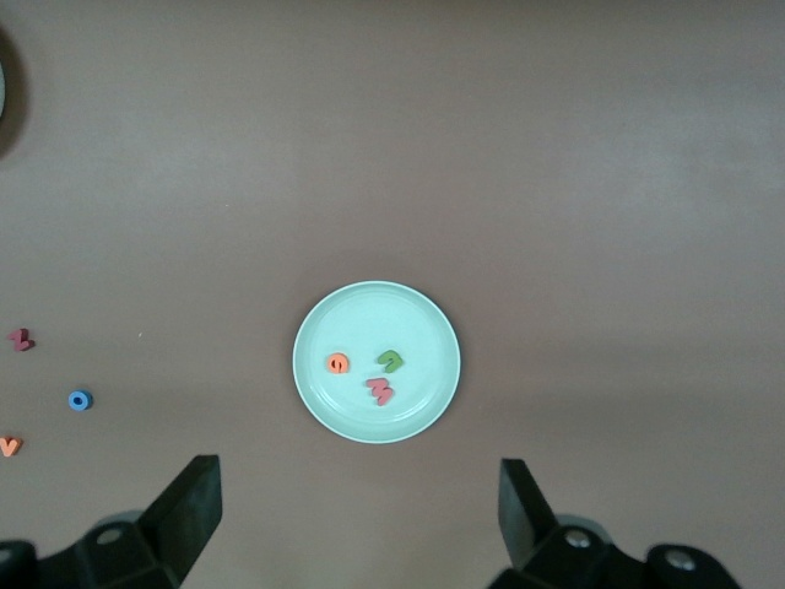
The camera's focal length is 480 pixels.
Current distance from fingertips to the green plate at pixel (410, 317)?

41.0 centimetres

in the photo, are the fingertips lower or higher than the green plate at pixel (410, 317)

lower

